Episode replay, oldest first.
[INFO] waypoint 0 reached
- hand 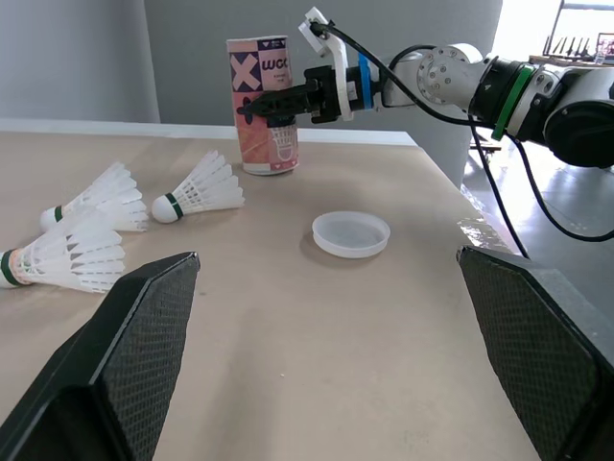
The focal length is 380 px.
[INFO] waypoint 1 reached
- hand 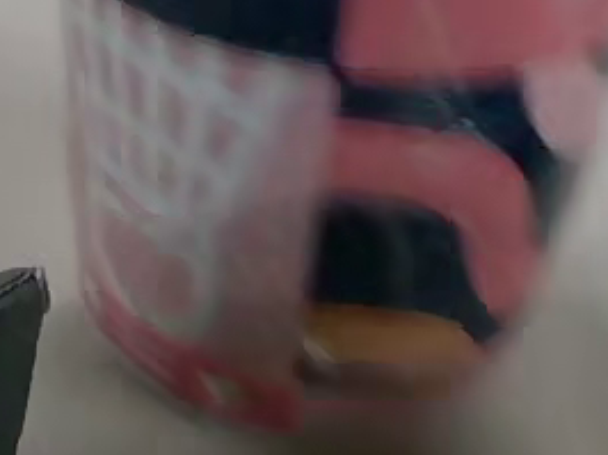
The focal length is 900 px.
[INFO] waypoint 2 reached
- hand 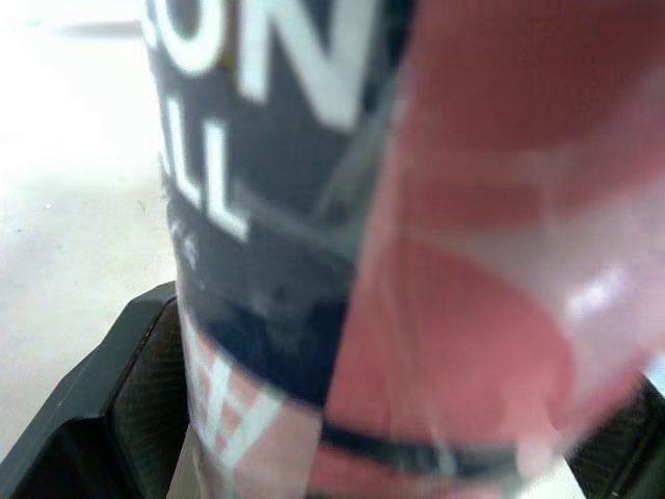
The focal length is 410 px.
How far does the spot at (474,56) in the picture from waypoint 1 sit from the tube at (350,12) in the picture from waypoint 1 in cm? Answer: 1.2 cm
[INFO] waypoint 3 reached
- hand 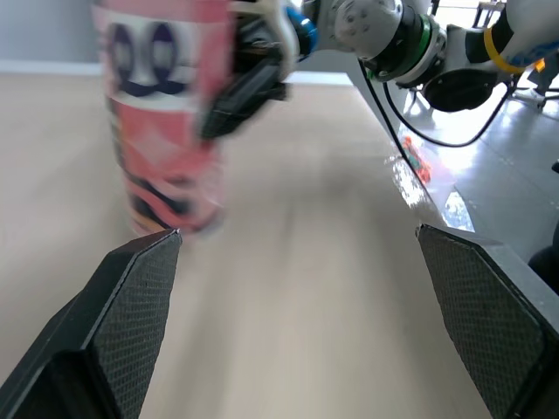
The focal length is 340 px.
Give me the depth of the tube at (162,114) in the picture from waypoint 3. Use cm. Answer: 18.9 cm
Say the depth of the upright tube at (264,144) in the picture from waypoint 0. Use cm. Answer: 45.3 cm
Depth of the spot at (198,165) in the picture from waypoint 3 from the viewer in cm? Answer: 21.5 cm
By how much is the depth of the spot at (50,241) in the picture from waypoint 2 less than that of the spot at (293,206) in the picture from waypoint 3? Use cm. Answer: 19.2 cm
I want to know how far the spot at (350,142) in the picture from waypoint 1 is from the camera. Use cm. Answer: 8.4 cm
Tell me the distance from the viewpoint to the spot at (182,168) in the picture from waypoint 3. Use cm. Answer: 21.1 cm
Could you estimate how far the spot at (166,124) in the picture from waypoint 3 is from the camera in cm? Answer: 19.3 cm
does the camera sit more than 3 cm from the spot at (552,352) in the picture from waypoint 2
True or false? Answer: true
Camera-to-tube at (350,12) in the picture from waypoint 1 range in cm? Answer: 7.5 cm
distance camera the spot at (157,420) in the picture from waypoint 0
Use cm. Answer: 7.1 cm
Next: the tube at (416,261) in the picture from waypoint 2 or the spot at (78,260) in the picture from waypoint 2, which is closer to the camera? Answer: the tube at (416,261) in the picture from waypoint 2
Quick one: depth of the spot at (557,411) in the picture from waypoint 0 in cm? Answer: 6.4 cm
